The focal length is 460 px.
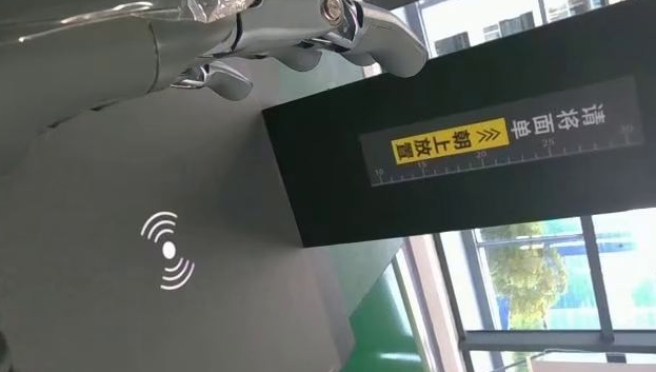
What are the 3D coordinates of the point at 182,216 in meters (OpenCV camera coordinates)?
(-0.103, 0.022, 0.318)

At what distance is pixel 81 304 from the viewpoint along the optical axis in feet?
0.778

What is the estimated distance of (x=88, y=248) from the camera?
0.247m

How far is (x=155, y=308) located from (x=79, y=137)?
0.375 feet

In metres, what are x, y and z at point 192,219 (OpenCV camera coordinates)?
(-0.099, 0.025, 0.326)

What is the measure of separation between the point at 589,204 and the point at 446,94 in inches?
5.12

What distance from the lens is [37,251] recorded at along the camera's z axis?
0.221 meters

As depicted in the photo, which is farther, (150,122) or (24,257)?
(150,122)

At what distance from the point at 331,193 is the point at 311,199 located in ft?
0.074

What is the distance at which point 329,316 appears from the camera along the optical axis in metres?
0.482

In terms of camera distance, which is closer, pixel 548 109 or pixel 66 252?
pixel 66 252

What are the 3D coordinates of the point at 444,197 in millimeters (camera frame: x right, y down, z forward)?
(95, 9, 376)

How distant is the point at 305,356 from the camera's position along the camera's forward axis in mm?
428

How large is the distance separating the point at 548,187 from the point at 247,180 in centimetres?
23.9

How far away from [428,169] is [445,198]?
28mm

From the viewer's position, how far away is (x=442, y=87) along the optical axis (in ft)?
1.166

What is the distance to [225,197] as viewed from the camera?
1.201 ft

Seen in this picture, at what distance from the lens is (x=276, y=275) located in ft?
1.342

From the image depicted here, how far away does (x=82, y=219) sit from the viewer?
24.6cm

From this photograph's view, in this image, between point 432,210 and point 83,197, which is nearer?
point 83,197

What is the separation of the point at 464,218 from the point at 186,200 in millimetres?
220
